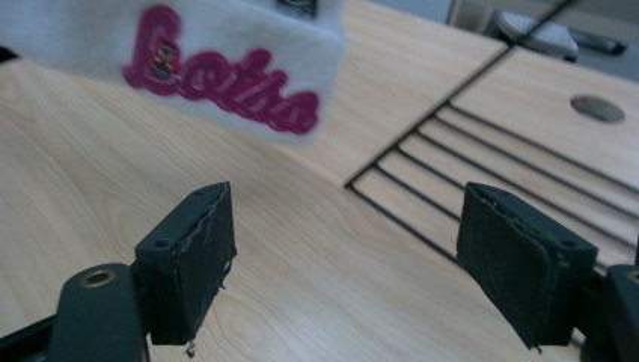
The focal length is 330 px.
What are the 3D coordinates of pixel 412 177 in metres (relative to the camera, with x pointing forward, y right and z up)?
(0.268, 0.076, 0.003)

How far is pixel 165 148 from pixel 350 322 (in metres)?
0.212

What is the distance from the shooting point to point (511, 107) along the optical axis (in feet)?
1.100

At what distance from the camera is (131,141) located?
292mm

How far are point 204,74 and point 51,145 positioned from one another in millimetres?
225

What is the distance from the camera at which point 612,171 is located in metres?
0.278

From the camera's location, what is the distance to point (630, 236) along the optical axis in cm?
23.4

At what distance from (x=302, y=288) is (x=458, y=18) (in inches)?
58.95

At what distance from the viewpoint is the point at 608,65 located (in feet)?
4.937

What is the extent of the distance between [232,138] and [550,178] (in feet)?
0.908

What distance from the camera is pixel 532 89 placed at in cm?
35.8

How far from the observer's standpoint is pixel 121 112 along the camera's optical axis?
12.55 inches

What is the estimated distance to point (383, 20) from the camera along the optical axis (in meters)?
0.478

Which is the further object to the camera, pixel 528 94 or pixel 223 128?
pixel 528 94

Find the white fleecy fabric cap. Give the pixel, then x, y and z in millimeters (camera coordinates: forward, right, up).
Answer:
(189, 46), at (149, -59, 61)

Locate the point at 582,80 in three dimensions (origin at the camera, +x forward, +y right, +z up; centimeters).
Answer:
(37.2, 30.2, 11.4)

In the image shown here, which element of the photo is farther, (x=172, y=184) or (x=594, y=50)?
(x=594, y=50)

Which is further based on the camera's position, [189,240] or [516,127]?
[516,127]
